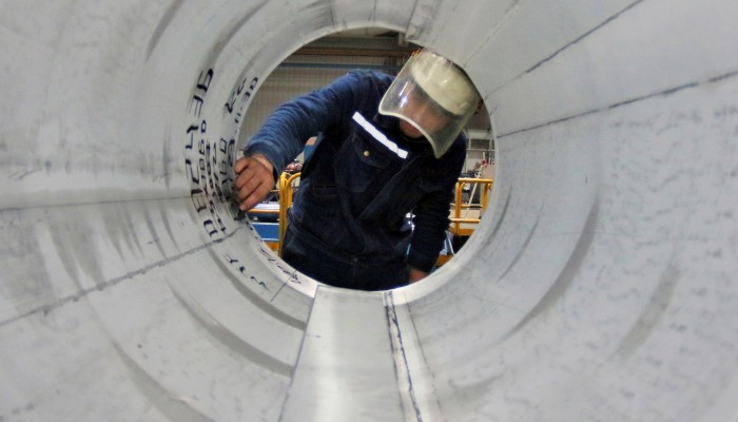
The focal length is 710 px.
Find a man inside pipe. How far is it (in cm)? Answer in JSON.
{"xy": [367, 172], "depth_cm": 200.0}
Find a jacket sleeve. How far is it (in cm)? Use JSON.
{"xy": [434, 215], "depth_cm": 223.1}
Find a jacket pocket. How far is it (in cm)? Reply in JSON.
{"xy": [361, 164], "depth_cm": 200.2}
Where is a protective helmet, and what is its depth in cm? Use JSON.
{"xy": [432, 98], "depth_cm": 183.0}
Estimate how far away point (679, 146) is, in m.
1.015
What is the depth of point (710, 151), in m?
0.975
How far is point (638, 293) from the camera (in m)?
1.038
